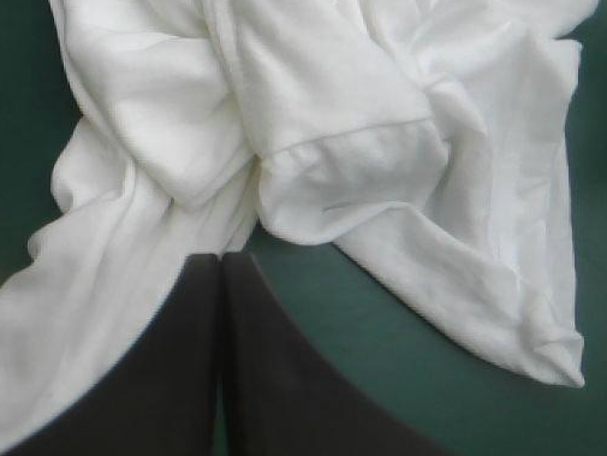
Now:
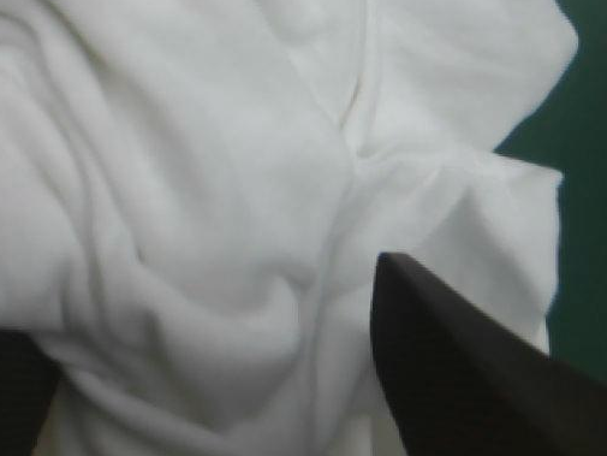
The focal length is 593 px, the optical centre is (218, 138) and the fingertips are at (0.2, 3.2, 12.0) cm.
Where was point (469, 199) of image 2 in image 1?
[528, 38]
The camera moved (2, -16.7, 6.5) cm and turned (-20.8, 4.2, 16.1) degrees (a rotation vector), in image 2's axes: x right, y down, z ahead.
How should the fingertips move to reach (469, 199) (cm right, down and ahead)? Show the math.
Match in image 1: (528, 38)
Lens distortion: small
Corrected for the turn = (528, 38) rotated by (20.8, -4.2, -16.1) degrees = (444, -292)
Shift in y = -292 - 199 = -491 px
Pixels from centre = -292 - 138 = -430 px
Depth = (focal length * move down - pixels from centre * move ahead) / shift = (593 * (-16.7) - (-430) * 6.5) / (-491) = (-9903.1 - (-2795)) / (-491) = -7108.1 / (-491) = 14.5 cm
Right of the camera = (x - centre x) * depth / focal length = (469 - 218) * 14.5 / 593 = 6.1 cm
Down from the camera = (y - centre y) * depth / focal length = (199 - 138) * 14.5 / 593 = 1.5 cm
From the fingertips = (right, down, depth) - fingertips = (6.1, 1.5, 14.5) - (0.2, 3.2, 12.0) = (5.9, -1.7, 2.5) cm
Between the fingers? no
